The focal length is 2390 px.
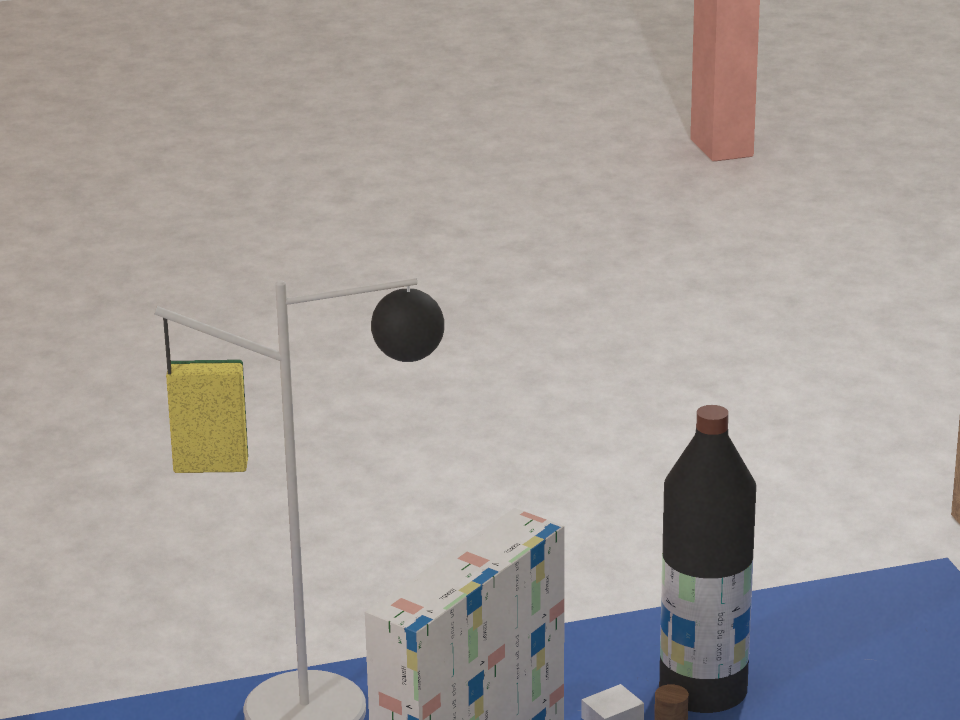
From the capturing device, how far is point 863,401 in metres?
4.233

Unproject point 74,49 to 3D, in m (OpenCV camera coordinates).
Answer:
(-1.011, -0.774, 5.962)

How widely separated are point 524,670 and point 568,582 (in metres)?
1.582

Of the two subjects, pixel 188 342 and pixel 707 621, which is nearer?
pixel 707 621

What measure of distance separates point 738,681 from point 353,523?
1.604 meters

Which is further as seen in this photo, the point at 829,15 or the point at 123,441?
the point at 829,15

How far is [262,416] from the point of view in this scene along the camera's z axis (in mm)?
4215

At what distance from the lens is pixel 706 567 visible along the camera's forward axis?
2.272 meters

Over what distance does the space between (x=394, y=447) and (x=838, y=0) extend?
2.608 metres

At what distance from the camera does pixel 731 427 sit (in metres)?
4.154

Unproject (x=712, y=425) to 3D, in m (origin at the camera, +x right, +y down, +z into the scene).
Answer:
(0.217, 0.061, 2.235)

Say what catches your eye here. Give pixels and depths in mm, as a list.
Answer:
- block (612, 705): 2324 mm
- sponge (207, 416): 2201 mm

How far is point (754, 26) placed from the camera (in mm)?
5123

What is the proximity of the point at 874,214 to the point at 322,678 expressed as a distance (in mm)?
2834

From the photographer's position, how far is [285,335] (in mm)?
2162

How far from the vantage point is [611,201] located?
16.579 ft

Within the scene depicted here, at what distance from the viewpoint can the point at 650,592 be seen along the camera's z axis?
3.683 meters

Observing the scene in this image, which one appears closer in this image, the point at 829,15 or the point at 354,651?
the point at 354,651
